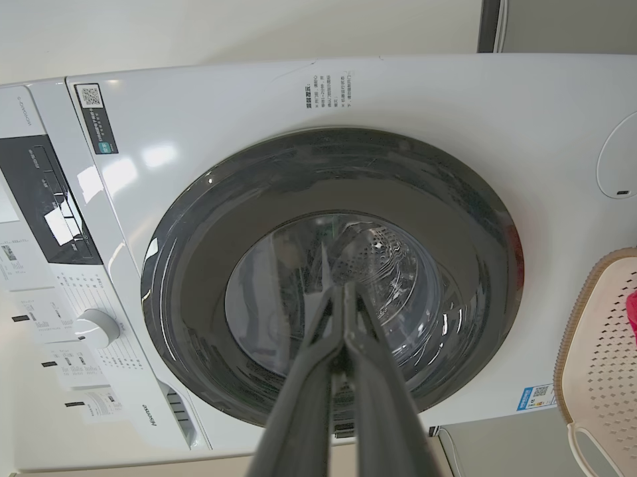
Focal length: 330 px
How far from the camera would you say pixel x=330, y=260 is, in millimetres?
465 mm.
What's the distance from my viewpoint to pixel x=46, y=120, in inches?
12.0 in.
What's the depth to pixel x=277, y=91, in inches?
11.3 in.
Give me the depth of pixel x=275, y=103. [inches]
11.5 in.
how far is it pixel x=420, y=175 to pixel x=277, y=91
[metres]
0.153 m.
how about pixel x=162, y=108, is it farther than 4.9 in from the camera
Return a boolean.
True
